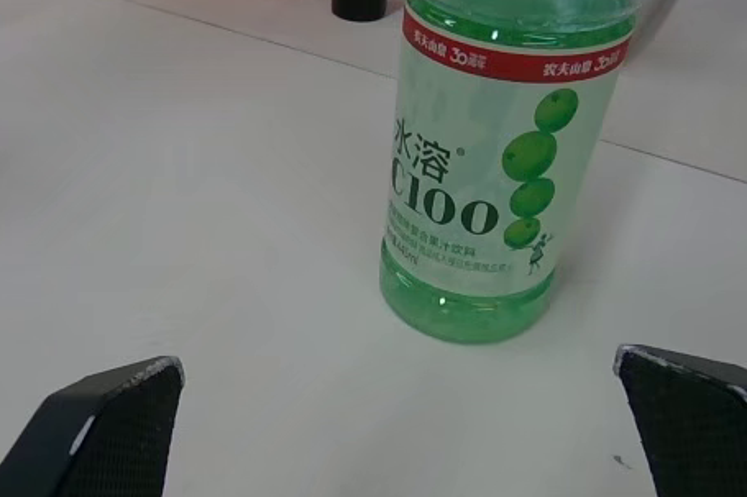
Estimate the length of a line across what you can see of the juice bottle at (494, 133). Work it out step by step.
True size ≈ 5.7 cm
Endpoints: (394, 125), (595, 142)
Size in pixels = √((595 - 394)² + (142 - 125)²) = 202 px
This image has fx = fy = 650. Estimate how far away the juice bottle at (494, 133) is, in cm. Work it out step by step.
Distance = focal length × true size / size in pixels = 650 × 5.7 / 202 = 18.3 cm
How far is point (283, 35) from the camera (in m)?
0.403
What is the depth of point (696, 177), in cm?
29.9
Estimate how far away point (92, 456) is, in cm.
6.9
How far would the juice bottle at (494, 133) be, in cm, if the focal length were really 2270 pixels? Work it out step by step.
Distance = focal length × true size / size in pixels = 2270 × 5.7 / 202 = 64.1 cm
